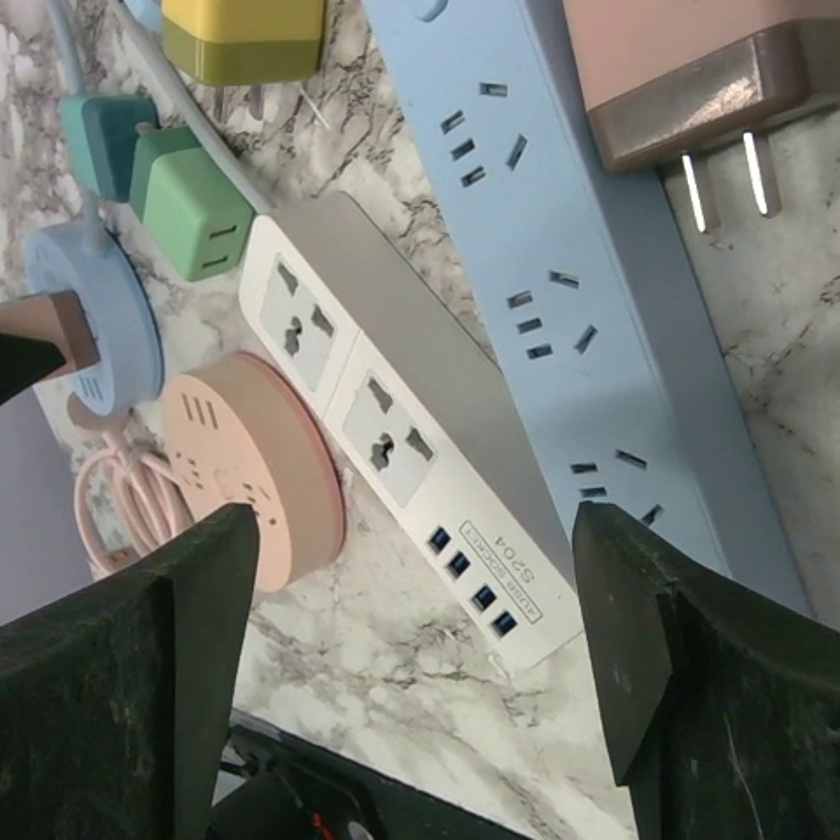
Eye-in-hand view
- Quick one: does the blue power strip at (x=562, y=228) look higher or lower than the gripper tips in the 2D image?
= higher
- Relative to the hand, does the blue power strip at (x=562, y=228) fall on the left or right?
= right
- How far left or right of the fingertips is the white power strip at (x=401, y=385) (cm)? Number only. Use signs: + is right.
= -0.7
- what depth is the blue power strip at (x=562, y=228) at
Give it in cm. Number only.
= 15.7
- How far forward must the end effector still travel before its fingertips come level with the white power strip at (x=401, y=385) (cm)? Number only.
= 6.4
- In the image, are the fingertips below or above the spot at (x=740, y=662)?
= above
